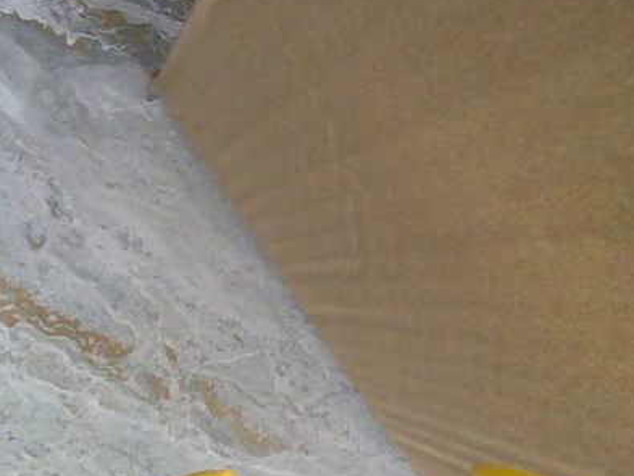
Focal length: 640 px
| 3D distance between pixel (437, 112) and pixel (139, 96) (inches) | 4.4 |
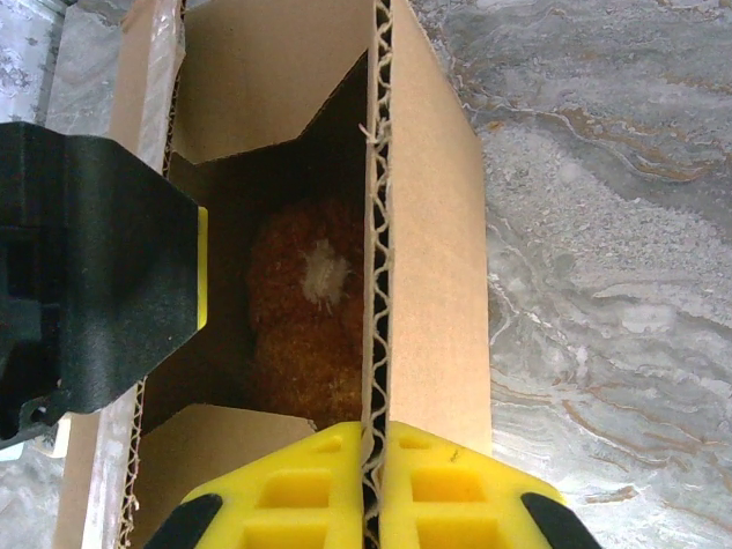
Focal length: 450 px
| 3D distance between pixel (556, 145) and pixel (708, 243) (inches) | 3.8 |
